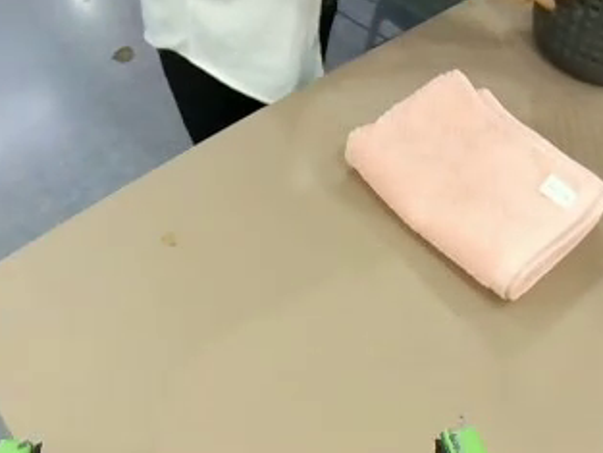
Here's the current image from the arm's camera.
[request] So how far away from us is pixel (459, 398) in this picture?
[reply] Estimated at 66.1 centimeters.
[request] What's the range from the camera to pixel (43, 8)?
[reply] Maybe 247.6 centimeters.
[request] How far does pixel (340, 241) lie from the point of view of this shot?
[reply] The depth is 77.0 centimeters.
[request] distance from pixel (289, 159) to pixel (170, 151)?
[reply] My estimate is 125.1 centimeters.
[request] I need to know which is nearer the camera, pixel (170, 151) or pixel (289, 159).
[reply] Should be pixel (289, 159).
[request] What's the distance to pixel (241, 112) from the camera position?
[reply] That's 103.8 centimeters.
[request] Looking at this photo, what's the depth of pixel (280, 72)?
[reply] 90.9 centimeters.
